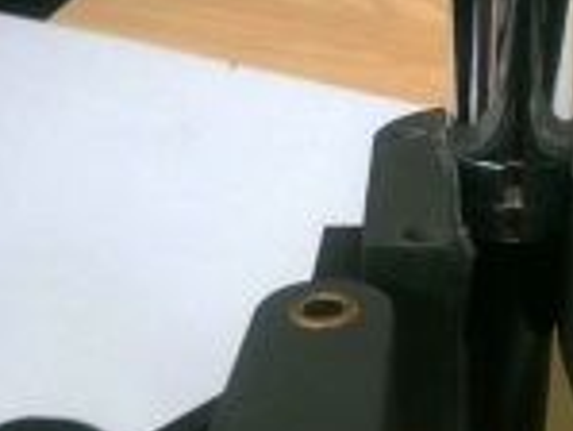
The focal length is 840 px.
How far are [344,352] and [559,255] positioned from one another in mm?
36

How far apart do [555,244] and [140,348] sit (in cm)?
23.0

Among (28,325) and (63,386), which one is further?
(28,325)

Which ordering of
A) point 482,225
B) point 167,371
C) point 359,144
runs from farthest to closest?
point 359,144
point 167,371
point 482,225

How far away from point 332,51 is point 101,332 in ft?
0.573

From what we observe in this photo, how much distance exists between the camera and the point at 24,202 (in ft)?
1.264

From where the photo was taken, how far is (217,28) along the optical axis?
18.04 inches

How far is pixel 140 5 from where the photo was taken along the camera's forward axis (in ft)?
1.655

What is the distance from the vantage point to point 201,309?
30.3 centimetres

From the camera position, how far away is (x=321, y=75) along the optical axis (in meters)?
0.399

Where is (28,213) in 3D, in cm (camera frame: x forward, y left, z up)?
(37.9, 10.6, 0.1)

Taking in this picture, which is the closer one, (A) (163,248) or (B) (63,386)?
(B) (63,386)

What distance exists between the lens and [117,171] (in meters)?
0.375

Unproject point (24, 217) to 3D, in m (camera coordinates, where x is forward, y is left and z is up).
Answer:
(0.379, 0.108, -0.001)

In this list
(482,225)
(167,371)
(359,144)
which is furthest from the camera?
(359,144)

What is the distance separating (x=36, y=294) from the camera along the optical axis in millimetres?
345

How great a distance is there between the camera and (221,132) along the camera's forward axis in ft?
1.195

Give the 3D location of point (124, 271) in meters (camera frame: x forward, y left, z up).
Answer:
(0.334, 0.059, -0.021)

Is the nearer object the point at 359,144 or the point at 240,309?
the point at 240,309

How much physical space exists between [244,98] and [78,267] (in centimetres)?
9.8

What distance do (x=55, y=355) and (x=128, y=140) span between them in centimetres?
10.8

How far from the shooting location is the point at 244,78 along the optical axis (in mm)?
382

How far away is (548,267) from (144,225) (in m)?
0.267
